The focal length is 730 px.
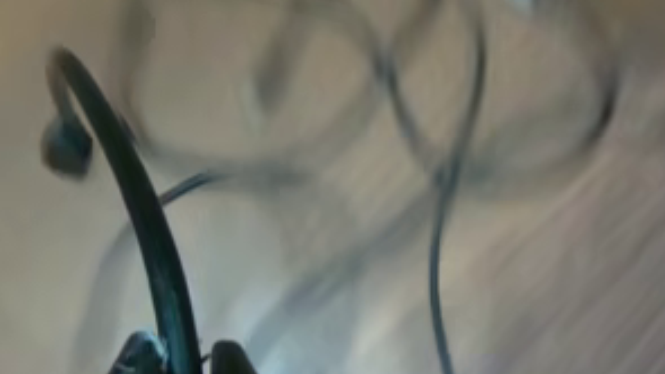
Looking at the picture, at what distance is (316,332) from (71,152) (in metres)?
0.189

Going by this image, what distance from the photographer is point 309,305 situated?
0.413m

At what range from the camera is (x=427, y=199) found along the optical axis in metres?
0.422

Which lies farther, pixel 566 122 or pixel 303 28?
pixel 303 28

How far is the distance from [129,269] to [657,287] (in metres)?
0.278

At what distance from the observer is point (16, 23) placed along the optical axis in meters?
0.475

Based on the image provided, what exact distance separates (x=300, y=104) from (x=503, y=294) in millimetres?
152

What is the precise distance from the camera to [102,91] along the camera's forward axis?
1.492ft

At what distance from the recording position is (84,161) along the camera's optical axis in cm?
44.6

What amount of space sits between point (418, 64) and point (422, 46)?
12 millimetres

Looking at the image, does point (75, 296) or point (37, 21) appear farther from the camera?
point (37, 21)

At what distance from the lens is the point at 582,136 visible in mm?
423

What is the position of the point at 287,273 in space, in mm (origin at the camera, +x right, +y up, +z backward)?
(-27, -48, -418)

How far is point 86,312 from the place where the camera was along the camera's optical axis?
0.423 meters

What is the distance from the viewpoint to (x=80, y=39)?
46.7 centimetres

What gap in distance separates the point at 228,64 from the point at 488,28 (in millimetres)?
156

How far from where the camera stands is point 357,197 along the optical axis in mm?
425

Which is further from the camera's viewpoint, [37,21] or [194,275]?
[37,21]

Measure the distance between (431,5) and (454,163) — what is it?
0.099 metres

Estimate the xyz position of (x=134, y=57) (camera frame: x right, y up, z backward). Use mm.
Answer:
(-129, 84, -460)

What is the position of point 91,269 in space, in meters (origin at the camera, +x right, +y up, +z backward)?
(-0.144, -0.050, -0.428)
